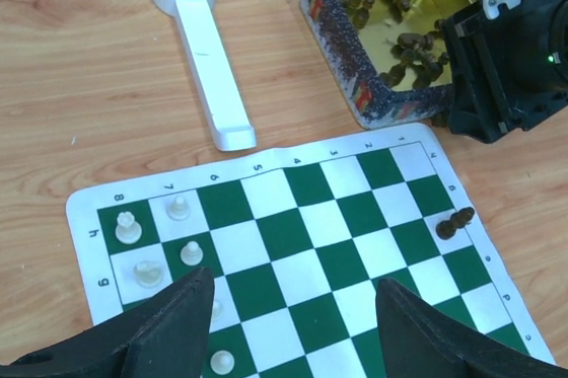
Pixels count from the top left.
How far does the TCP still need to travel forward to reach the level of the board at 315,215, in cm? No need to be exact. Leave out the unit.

16

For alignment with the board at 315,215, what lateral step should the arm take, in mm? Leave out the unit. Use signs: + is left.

-14

